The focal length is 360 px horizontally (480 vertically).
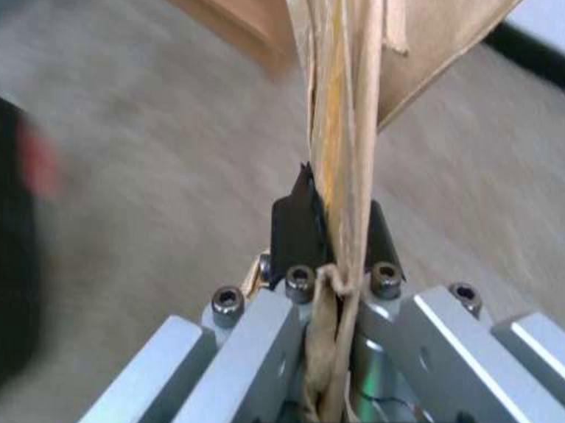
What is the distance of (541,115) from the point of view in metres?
0.630

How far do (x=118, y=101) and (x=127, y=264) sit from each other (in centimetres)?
21.7

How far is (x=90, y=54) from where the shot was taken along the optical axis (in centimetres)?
59.8

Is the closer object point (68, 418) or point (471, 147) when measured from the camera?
point (68, 418)

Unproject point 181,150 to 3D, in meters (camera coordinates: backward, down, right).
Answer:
(-0.538, -0.069, -0.151)

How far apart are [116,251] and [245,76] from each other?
0.972 feet

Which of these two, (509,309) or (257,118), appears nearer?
(509,309)

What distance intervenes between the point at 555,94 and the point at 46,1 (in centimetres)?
94.8

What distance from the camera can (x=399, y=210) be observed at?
1.730ft

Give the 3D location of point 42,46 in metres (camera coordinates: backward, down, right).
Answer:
(-0.595, -0.209, -0.403)

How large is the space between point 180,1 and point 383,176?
434mm

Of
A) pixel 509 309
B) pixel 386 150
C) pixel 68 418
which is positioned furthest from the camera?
pixel 386 150

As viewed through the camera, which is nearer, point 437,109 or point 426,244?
point 426,244

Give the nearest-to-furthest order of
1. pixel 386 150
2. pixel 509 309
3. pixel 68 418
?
pixel 68 418
pixel 509 309
pixel 386 150

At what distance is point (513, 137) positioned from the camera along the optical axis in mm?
603

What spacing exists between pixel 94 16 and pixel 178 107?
0.754 feet

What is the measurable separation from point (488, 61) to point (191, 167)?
0.578 metres

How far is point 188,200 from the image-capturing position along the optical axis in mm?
506

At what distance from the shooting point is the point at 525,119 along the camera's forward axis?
62.2cm

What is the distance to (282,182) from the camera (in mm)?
529

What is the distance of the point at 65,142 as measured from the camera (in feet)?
1.728

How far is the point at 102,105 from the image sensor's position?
1.833 ft

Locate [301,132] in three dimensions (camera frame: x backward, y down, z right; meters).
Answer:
(-0.568, -0.094, 0.031)
